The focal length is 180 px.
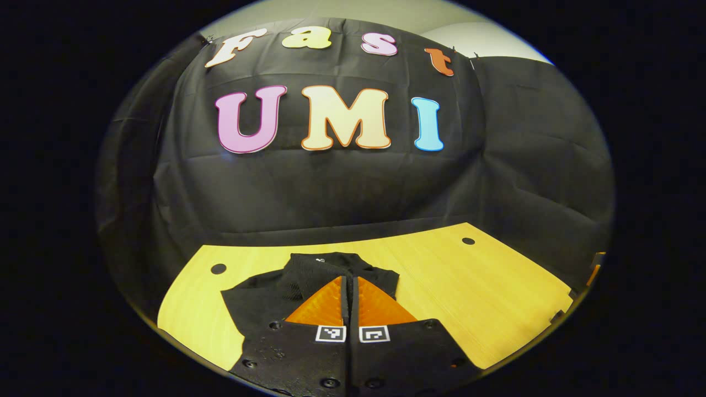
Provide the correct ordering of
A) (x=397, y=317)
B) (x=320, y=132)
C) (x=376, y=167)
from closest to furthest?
(x=397, y=317), (x=320, y=132), (x=376, y=167)

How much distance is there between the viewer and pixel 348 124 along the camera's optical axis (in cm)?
56.9

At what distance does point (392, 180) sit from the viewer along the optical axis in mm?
671

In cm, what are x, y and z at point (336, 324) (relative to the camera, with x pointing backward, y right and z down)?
(-7.0, -0.9, 7.4)

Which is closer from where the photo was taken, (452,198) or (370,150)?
(370,150)

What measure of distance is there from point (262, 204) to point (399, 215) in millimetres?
560

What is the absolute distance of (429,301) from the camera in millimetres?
280

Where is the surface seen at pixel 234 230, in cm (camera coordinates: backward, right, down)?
(-59.3, -49.3, 13.9)

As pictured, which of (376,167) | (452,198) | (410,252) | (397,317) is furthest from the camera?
(452,198)

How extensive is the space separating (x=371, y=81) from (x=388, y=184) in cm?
47.6

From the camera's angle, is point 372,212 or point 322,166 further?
point 372,212

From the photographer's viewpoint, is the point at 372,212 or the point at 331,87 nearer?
the point at 331,87

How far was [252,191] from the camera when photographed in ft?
1.86

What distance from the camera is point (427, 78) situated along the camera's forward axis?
1.804 feet

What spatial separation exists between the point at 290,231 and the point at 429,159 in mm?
666

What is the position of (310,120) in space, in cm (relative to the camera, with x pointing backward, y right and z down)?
(-53.5, -14.9, -31.6)

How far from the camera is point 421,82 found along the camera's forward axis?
55.6cm

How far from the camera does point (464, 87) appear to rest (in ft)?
1.86

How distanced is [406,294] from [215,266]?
1.586ft

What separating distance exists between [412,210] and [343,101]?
1.924 feet

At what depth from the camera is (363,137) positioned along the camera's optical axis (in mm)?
595

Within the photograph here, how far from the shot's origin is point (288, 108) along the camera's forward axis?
50.6 centimetres

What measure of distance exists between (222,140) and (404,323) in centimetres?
74.1
